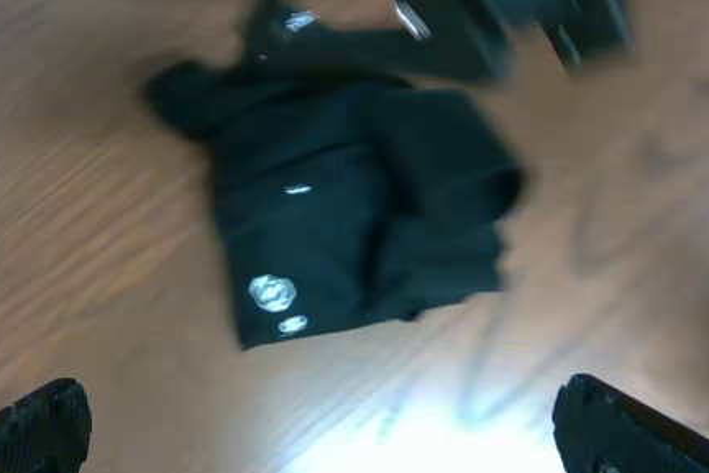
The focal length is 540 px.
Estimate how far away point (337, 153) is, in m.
0.30
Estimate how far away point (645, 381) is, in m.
0.37
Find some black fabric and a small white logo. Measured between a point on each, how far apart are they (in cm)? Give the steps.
Black fabric: pixel (370, 179), depth ~ 30.9 cm
Small white logo: pixel (271, 289), depth ~ 31.8 cm
Gap in the image plane ~ 8.7 cm
Depth gap = 31.8 - 30.9 = 0.9 cm
Total distance = sqrt(gap in the image plane**2 + depth gap**2) = sqrt(8.7**2 + 0.9**2) = 8.7 cm
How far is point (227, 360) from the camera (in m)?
0.36
